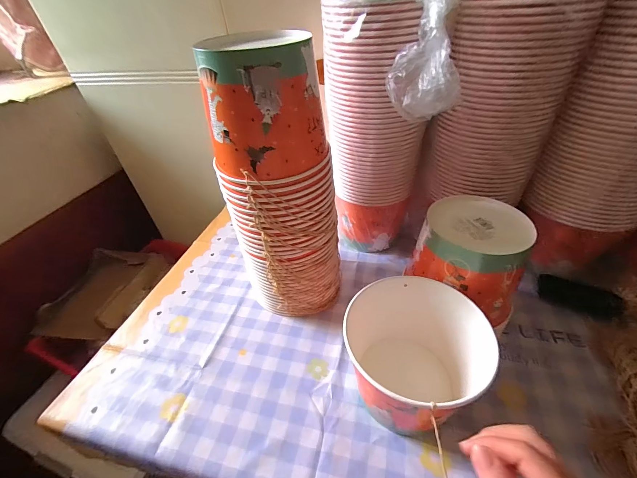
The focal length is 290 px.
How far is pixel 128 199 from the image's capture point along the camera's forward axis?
41.81 inches

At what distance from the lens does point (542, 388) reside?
398mm

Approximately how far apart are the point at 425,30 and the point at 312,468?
524 millimetres

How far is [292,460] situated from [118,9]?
1.256m

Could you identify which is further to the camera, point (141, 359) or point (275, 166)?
point (141, 359)

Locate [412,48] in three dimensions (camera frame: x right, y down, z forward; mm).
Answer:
(113, -229, 348)

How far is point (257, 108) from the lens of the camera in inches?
11.97

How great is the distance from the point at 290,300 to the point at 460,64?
42.4 cm

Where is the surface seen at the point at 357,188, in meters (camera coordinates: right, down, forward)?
(0.070, -0.091, 0.525)

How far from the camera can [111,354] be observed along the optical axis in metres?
0.483

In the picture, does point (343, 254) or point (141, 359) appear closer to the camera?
point (141, 359)

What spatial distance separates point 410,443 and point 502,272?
0.241 meters

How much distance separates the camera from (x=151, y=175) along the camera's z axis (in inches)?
39.83

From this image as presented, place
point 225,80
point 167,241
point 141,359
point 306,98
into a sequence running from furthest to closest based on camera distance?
point 167,241
point 141,359
point 306,98
point 225,80

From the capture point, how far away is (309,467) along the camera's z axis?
34.6 centimetres

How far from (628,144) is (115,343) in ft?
2.668

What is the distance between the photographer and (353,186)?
52.5 cm

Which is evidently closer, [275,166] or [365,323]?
[275,166]

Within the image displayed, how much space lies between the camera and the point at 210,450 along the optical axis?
0.365 meters

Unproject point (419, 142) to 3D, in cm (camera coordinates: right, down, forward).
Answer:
(16.5, -15.7, 47.3)

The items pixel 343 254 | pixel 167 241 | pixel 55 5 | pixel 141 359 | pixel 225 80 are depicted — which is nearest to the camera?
pixel 225 80

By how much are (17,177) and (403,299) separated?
1156 millimetres

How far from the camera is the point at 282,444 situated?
36.7 centimetres
